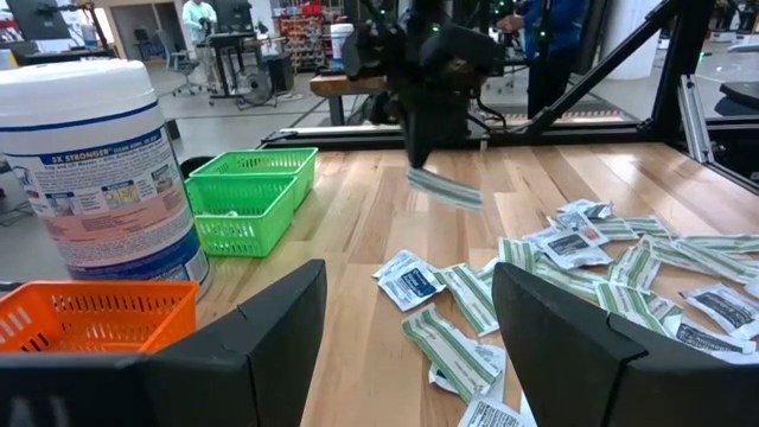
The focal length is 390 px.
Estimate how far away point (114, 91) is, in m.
0.271
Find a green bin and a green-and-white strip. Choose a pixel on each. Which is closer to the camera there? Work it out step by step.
Green bin: at (243, 203), depth ≈ 52.5 cm
Green-and-white strip: at (470, 374), depth ≈ 27.4 cm
Comparison: 27.4 < 52.5
Closer: green-and-white strip
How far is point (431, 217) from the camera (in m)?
0.493
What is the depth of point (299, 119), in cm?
389.0
